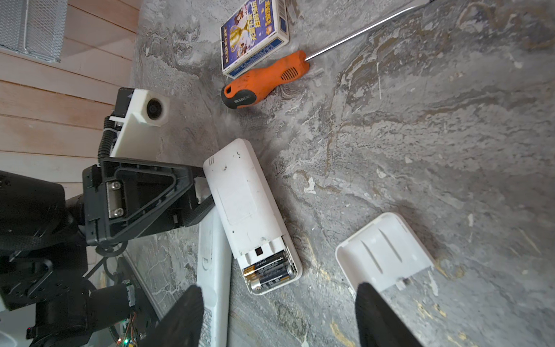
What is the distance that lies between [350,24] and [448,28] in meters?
0.071

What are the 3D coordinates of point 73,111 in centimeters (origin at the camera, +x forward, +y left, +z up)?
(57.6, 49.3, 14.2)

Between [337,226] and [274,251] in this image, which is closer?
[337,226]

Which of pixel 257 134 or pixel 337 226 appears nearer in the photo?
pixel 337 226

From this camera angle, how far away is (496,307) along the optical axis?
0.424 ft

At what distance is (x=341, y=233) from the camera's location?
190 millimetres

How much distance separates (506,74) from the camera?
0.416ft

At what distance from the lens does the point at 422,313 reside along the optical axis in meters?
0.152

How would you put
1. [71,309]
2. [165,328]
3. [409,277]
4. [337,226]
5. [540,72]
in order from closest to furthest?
[165,328] < [540,72] < [409,277] < [337,226] < [71,309]

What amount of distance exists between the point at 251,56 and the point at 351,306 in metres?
0.233

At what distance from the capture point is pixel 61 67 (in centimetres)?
54.2

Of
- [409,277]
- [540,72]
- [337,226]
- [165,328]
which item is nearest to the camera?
[165,328]

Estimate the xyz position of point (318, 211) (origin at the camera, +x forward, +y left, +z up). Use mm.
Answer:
(205, -34, -30)

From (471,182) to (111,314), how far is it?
1.721 ft

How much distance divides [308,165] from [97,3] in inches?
26.71

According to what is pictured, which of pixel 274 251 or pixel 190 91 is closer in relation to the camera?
pixel 274 251

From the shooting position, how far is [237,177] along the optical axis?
0.781 feet

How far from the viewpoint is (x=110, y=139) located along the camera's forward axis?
9.45 inches

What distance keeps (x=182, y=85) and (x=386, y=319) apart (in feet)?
1.308

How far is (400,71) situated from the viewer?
0.534 feet

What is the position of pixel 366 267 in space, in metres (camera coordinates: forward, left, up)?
(0.173, -0.062, -0.062)

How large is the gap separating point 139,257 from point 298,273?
15.30 inches

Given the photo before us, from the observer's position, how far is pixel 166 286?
388 millimetres
